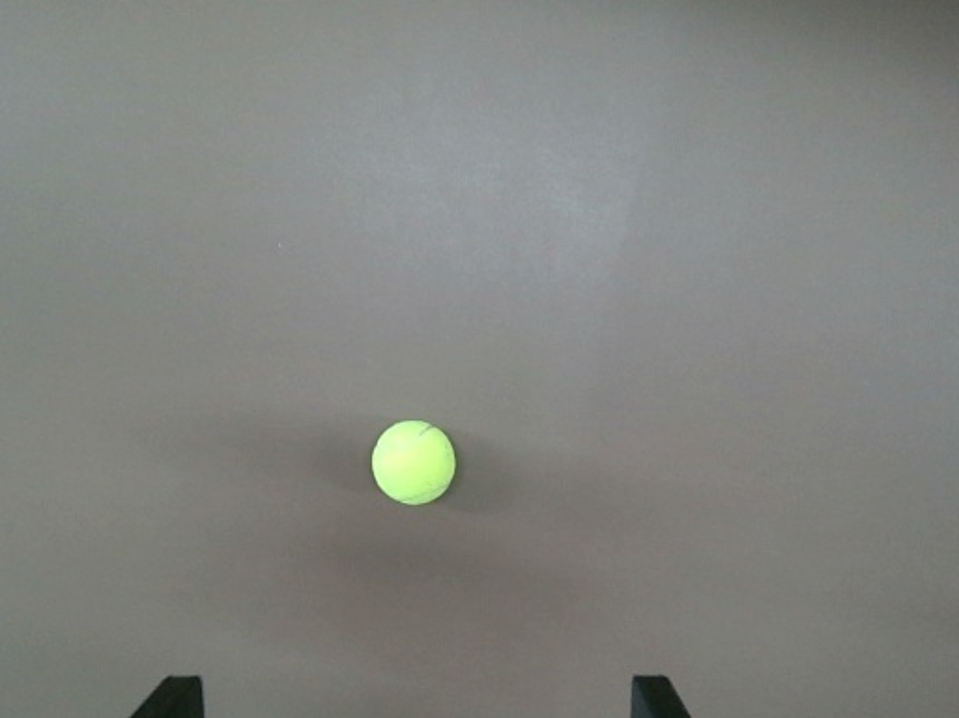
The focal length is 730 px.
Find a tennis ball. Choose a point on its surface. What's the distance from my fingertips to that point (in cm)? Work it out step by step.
Where the fingertips would meet: pixel (420, 687), depth ≈ 16.4 cm
Tennis ball: pixel (412, 453), depth ≈ 55.4 cm
Ahead = object depth − fingertip depth = 55.4 − 16.4 = 39.0 cm
Right of the fingertips ≈ -3.0 cm
Down from the fingertips ≈ -3.2 cm
Straight-line distance = √(ahead² + right² + down²) = √(39.0² + (-3.0)² + (-3.2)²) = 39.2 cm
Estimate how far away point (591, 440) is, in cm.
59.9
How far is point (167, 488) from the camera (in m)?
0.613
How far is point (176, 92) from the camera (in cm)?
56.2
